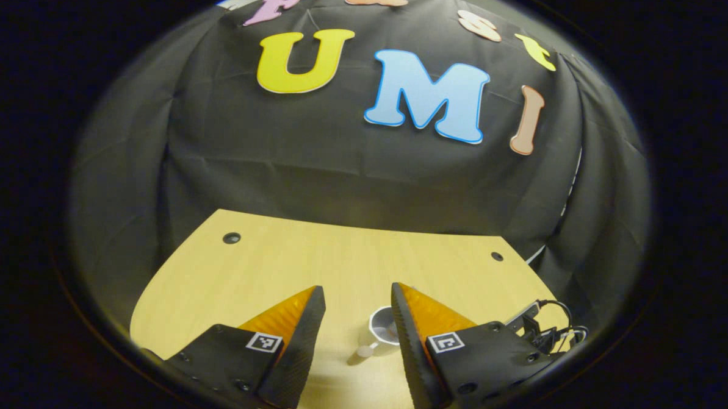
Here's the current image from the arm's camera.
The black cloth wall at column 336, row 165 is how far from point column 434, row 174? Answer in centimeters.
Approx. 33.3 cm

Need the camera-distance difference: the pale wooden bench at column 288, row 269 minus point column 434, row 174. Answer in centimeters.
Approx. -19.8 cm

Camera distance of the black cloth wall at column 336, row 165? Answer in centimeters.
Approx. 62.7 cm

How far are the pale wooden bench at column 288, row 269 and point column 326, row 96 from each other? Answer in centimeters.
Approx. 58.5 cm

